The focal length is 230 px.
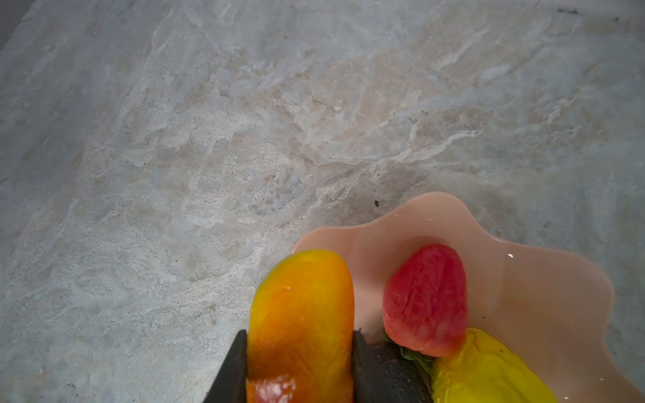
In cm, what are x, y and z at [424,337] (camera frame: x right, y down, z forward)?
(7.2, 7.8, 14.8)

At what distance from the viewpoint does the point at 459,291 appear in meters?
0.151

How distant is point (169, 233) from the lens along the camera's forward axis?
0.244 meters

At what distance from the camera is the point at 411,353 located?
159 millimetres

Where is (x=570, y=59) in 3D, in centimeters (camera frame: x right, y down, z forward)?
(26.4, -14.5, 23.4)

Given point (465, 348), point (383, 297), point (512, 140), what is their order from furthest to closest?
point (512, 140) → point (383, 297) → point (465, 348)

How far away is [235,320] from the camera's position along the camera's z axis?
218 millimetres

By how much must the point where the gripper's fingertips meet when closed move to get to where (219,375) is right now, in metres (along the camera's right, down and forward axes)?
(-0.028, -0.002, -0.024)

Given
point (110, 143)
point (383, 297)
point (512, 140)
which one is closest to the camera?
point (383, 297)

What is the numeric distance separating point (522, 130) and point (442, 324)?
0.203 metres

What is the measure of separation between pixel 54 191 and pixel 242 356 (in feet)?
1.166

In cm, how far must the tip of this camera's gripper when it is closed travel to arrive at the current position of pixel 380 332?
12.7

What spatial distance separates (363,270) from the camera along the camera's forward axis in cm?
18.9

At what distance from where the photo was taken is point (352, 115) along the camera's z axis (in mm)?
248

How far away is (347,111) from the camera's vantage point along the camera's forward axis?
0.250 meters

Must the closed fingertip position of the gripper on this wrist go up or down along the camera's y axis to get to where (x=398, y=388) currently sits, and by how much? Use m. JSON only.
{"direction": "down", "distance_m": 0.057}

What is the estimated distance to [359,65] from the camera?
0.855ft

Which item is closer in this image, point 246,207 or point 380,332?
point 380,332

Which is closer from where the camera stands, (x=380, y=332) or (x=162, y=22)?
(x=380, y=332)

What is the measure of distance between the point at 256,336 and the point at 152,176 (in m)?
0.257

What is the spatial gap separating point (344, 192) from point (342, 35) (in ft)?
0.603

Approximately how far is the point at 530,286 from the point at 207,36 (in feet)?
1.364

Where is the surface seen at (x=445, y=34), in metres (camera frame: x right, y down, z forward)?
(0.148, -0.185, 0.256)

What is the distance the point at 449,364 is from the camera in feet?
0.482

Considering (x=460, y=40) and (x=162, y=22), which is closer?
(x=460, y=40)

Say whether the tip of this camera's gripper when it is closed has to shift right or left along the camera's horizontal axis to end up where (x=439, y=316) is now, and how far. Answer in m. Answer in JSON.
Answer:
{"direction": "right", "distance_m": 0.082}

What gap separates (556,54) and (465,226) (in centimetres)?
23.1
